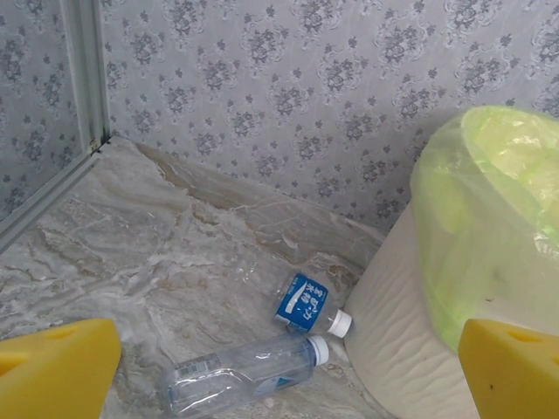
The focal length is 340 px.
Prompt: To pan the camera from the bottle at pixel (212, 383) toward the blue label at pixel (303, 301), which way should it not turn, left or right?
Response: left

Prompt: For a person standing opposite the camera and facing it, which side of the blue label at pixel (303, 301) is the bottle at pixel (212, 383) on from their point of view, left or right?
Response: right

